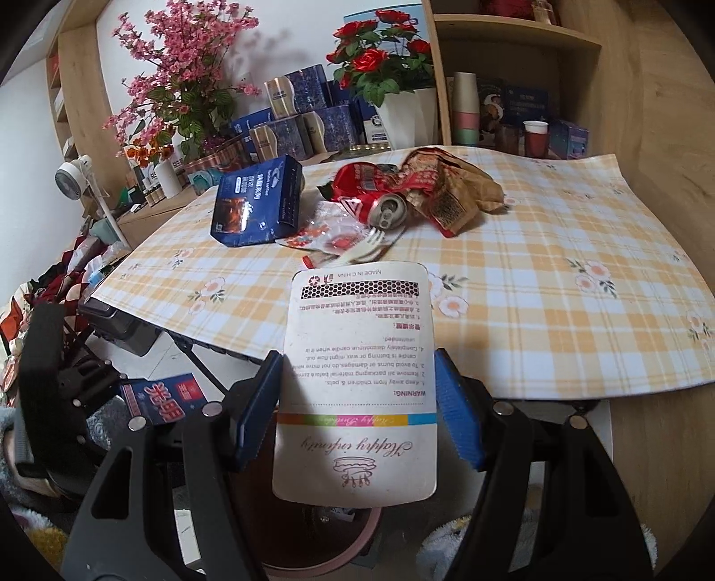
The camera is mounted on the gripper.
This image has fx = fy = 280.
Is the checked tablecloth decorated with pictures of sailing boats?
No, the checked tablecloth is decorated with flowers.
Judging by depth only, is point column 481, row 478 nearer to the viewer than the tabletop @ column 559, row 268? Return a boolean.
false
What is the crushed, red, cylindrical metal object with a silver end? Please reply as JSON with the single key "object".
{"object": "drink can"}
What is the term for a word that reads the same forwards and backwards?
Such a word is called a palindrome.
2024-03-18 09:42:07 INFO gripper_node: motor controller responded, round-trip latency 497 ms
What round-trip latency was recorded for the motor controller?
497 ms
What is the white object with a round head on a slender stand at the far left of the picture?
It appears to be a white desk lamp.
